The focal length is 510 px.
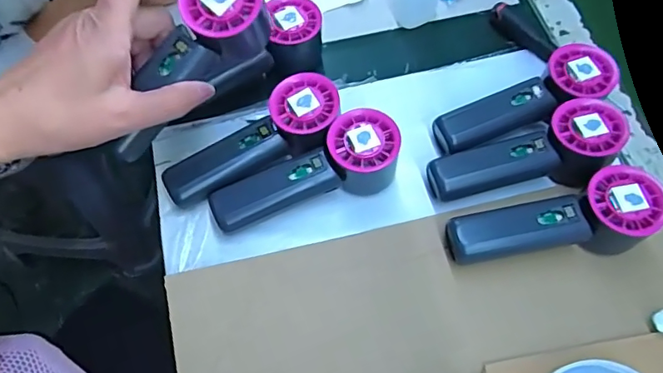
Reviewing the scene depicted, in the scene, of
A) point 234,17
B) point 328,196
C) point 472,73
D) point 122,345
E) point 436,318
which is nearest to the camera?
point 234,17

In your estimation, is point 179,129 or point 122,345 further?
point 122,345

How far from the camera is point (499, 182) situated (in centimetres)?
42.3

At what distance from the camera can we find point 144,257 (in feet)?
3.57

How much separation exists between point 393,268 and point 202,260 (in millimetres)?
151

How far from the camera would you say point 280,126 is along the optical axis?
0.41m

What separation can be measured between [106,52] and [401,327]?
0.905 feet

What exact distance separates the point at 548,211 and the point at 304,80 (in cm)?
21.9

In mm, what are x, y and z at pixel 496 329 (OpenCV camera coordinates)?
(124, 107, 385)

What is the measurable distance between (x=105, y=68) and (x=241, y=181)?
0.445ft

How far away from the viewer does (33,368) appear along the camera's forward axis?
387 millimetres

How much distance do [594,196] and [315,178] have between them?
0.21m

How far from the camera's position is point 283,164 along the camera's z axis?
409 millimetres

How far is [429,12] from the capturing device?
1.729 feet

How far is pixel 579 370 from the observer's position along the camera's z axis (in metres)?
0.36

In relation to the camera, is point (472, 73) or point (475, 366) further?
point (472, 73)

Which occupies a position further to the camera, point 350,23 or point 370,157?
point 350,23

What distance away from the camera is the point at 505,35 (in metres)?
0.52

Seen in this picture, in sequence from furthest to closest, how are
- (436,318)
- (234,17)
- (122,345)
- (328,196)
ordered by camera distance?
(122,345) > (328,196) > (436,318) > (234,17)

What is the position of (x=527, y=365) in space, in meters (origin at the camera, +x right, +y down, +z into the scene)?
(0.142, 0.130, 0.371)

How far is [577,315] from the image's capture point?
1.285 feet

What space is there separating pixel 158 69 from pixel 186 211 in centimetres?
12.5

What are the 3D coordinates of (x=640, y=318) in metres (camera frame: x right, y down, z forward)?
(0.234, 0.100, 0.388)
